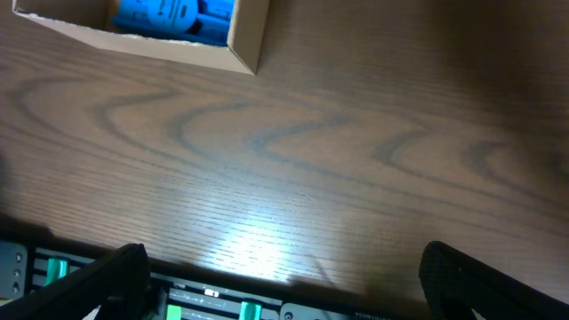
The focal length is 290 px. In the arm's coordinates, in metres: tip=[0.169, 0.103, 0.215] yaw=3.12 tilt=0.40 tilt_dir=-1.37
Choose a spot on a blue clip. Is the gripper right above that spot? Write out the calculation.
Blue clip: at (190, 20)
Spot straight below the gripper: (301, 183)
Error right in the image ~ -0.115 m
Error up in the image ~ 0.169 m
Image right, in the arm's axes = (cos(yaw), sin(yaw)) = (cos(3.12), sin(3.12)) = (-1.000, 0.022)
Image up, in the arm's axes = (-sin(yaw), cos(yaw)) = (-0.022, -1.000)
Move = error right * image right + error up * image up = -0.115 * (-1.000, 0.022) + 0.169 * (-0.022, -1.000) = (0.111, -0.172) m
Goal = tip + move = (0.169, 0.103) + (0.111, -0.172) = (0.280, -0.069) m
Distance to move = sqrt(0.111**2 + (-0.172)**2) = 0.205 m
Lined up (within 0.02 m)? 0.205 >= 0.02, so no
